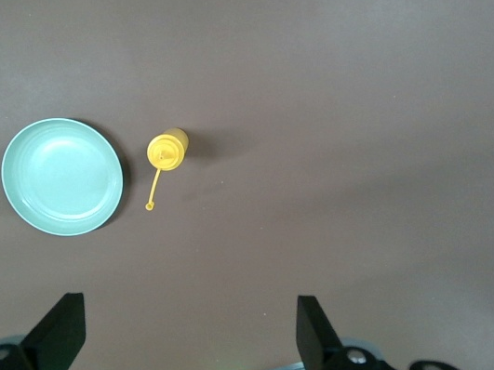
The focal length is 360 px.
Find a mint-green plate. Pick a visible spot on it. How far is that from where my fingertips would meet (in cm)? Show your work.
Where the fingertips would meet: pixel (194, 302), depth ≈ 16.4 cm
Mint-green plate: pixel (61, 172), depth ≈ 60.9 cm
Forward = object depth - fingertip depth = 60.9 - 16.4 = 44.5 cm
Right of the fingertips ≈ -25.4 cm
Down from the fingertips ≈ -5.8 cm
Distance = √(forward² + right² + down²) = √(44.5² + (-25.4)² + (-5.8)²) = 51.6 cm
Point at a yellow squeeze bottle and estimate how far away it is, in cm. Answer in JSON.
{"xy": [166, 149], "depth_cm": 45.8}
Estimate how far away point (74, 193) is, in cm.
61.6
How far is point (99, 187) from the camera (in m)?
0.613
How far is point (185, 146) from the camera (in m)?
0.498
